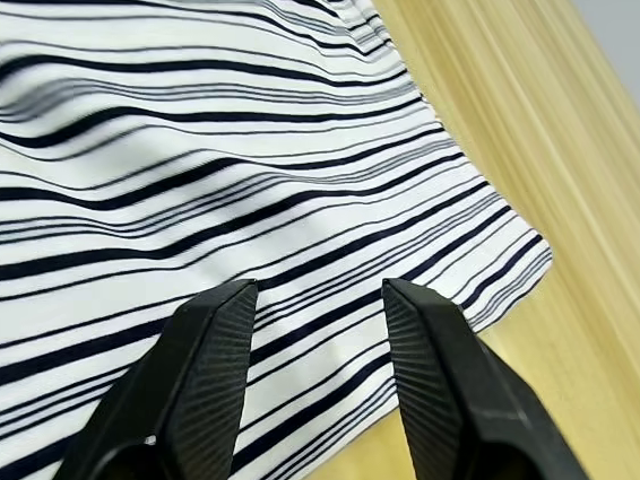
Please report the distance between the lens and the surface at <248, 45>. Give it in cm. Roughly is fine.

17 centimeters

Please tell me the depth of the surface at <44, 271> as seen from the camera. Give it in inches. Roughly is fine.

4 inches

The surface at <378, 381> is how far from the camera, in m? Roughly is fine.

0.13 meters

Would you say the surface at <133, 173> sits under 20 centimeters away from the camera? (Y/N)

Y

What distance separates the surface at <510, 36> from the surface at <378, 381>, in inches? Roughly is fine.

16 inches

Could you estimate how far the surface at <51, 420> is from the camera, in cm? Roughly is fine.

8 centimeters

